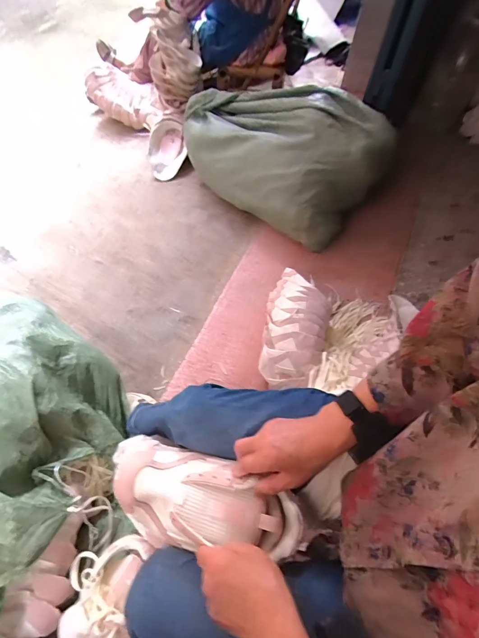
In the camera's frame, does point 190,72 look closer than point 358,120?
No

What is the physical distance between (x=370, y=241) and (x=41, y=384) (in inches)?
44.83

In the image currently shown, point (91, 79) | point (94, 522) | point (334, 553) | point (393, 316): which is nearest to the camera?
point (334, 553)

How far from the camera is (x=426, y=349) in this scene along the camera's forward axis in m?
0.350

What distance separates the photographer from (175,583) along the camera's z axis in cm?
37.3

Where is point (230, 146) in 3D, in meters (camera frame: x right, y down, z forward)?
(-0.031, -0.614, 1.210)

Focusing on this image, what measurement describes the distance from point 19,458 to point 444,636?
2.268ft

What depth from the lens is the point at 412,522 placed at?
30.5 cm

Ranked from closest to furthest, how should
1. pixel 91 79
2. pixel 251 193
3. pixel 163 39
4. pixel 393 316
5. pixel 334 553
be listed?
1. pixel 334 553
2. pixel 393 316
3. pixel 251 193
4. pixel 163 39
5. pixel 91 79

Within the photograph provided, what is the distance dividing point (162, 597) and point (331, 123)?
119.1cm

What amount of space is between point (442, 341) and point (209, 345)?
744mm

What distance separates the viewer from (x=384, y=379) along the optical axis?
364 millimetres

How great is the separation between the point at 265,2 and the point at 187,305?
4.139 ft

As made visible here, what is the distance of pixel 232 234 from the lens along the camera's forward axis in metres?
1.266

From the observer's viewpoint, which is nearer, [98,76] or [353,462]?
[353,462]

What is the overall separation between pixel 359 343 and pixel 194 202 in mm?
837

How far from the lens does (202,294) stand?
1140 millimetres

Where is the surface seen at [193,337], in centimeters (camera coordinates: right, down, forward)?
(-14.2, 5.6, 104.6)

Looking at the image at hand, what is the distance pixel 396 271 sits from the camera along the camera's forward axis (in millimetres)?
1190

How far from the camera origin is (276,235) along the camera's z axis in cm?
124.0

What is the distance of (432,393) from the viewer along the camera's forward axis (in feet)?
1.116

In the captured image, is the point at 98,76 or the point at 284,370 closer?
the point at 284,370

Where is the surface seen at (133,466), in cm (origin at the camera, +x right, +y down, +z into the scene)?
(-13.3, 18.6, 42.9)
